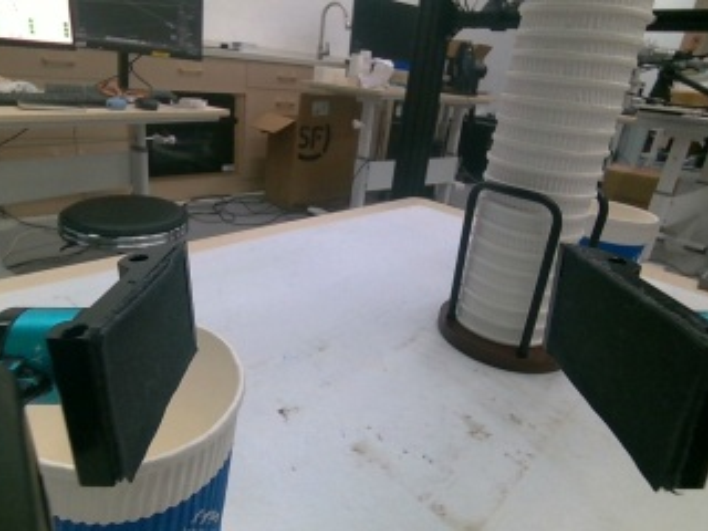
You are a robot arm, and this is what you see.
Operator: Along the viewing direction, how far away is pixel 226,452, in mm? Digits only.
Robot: 155
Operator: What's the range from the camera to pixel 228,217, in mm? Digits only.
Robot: 2478
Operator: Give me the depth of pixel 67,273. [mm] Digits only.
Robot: 408
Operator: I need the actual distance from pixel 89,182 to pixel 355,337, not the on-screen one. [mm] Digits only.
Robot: 1764
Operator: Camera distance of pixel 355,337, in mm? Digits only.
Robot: 371
